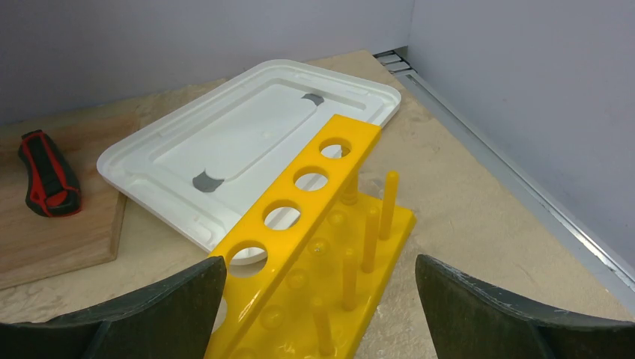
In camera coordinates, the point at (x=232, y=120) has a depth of 39.4 centimetres.
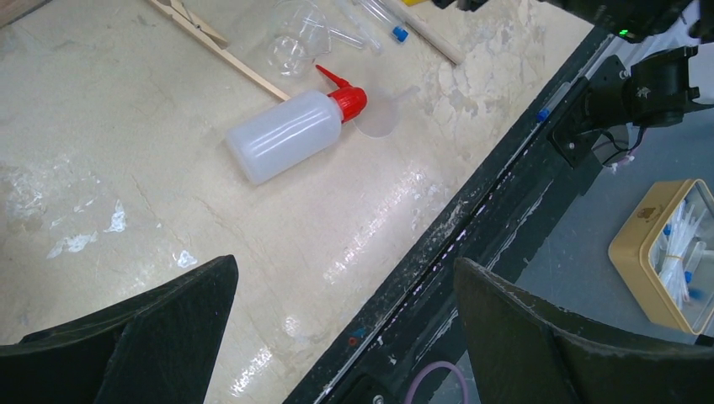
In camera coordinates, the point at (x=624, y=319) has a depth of 58.6 centimetres.
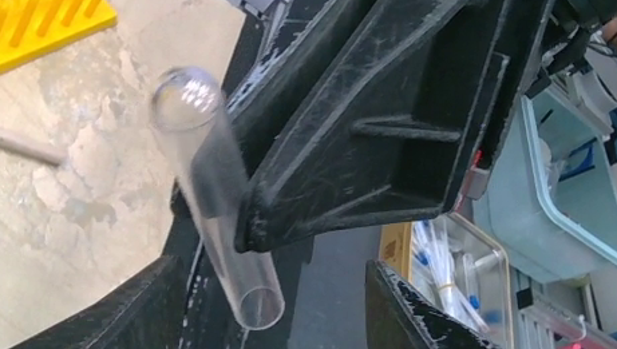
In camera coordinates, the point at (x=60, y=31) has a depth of 57.0 centimetres.
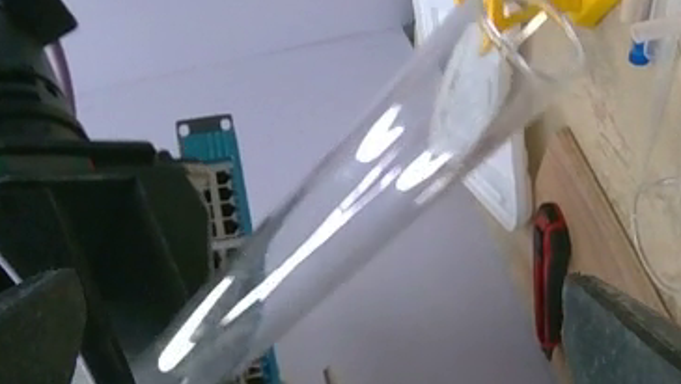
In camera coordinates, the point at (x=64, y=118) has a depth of 27.3 centimetres.
